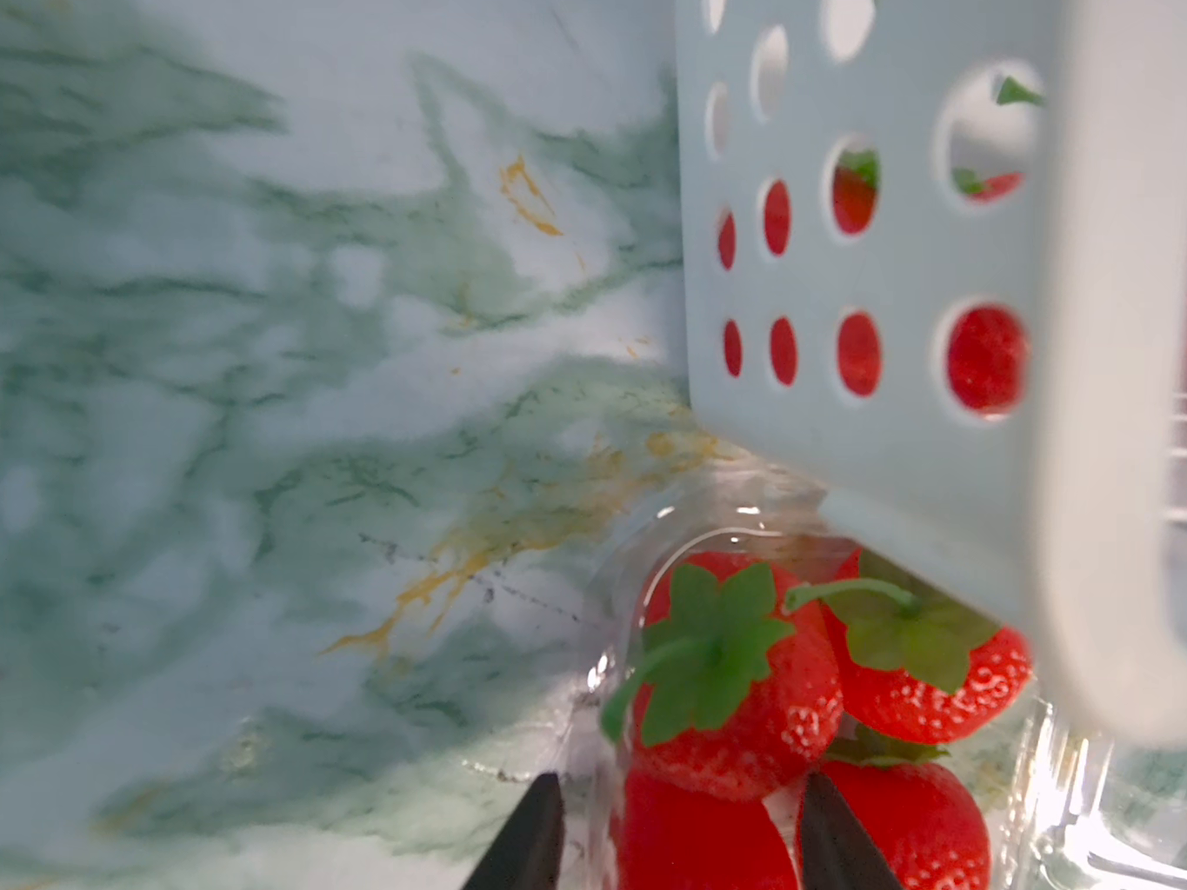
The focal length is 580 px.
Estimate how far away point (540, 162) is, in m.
0.095
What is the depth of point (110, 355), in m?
0.078
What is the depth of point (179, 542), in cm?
8.5
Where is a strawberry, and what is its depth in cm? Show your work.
Location: (733, 682)
Edges: (643, 642), (838, 722)
Span in pixels = √((838 - 643)² + (722 - 642)²) = 211 px
True span ≈ 3.6 cm
Depth = focal length · true span / span in pixels = 580 · 3.6 / 211 = 9.9 cm
